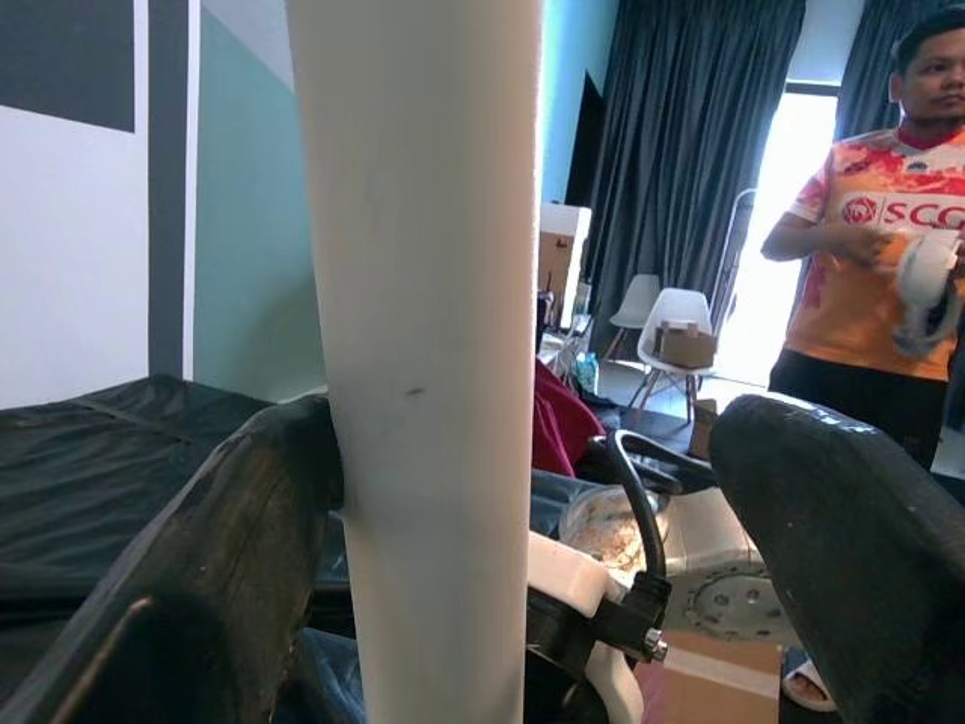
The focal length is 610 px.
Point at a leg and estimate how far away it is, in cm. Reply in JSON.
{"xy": [424, 346], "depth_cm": 7.7}
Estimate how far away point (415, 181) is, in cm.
7.0
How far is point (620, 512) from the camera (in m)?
0.244
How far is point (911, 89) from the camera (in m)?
1.218
